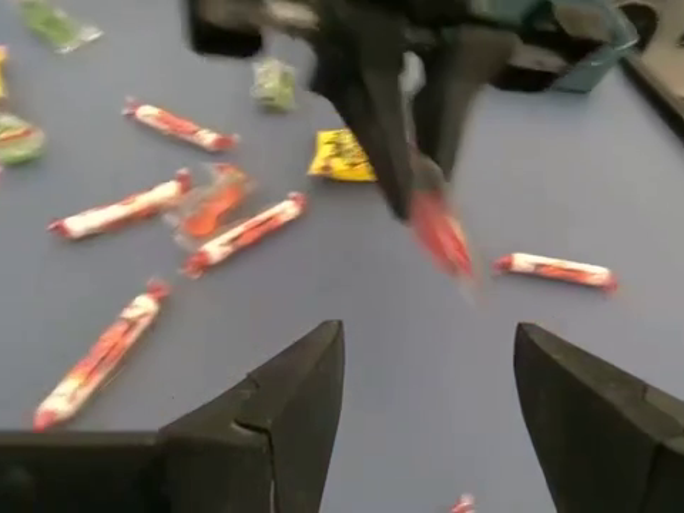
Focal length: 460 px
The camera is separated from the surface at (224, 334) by 9 in.
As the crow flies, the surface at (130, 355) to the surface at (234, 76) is 10 in.
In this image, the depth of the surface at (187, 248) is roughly 11 in.
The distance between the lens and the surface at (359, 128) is 8 in.
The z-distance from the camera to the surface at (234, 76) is 16 in.
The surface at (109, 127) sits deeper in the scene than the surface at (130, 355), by 4 in.
